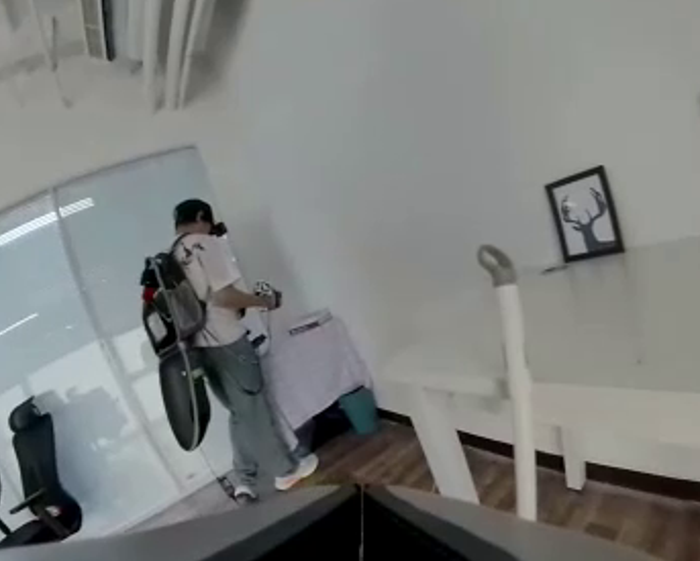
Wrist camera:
dist the pole at (517, 404) to the spot at (405, 219), in cm? Format: JSON
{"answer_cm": 93.8}
dist the spot at (245, 360) to the spot at (590, 433), in cm? Format: JSON
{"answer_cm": 133.9}
dist the spot at (394, 288) to the spot at (527, 315), in cm? Format: JSON
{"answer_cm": 85.7}
dist the spot at (460, 90) to the spot at (629, 309), in cm? Format: JSON
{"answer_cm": 74.5}
Tell me how far into the scene the spot at (394, 288) sits, measured from the camera. Measure in cm. Format: JSON
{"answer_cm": 128.1}
